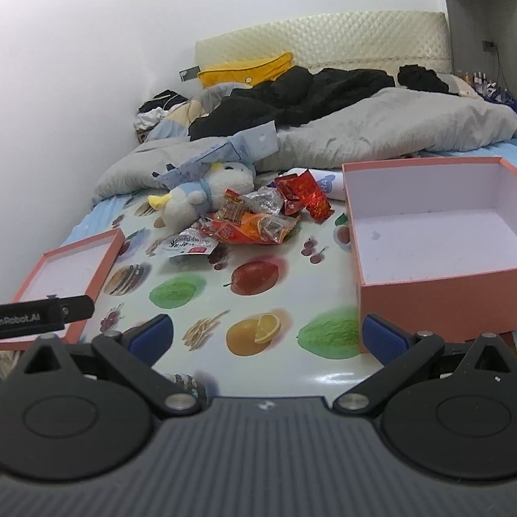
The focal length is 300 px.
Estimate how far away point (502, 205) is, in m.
0.442
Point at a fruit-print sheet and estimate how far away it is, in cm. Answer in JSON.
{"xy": [266, 320], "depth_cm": 40.8}
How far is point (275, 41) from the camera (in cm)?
163.9
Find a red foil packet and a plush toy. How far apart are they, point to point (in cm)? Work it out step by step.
Red foil packet: pixel (304, 185), depth ≈ 57.0 cm
Plush toy: pixel (189, 201), depth ≈ 59.7 cm
Gap across the image ≈ 23.7 cm
Depth gap = 59.7 - 57.0 = 2.7 cm
Distance = √(gap across the image² + depth gap²) = √(23.7² + 2.7²) = 23.9 cm
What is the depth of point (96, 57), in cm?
134.9
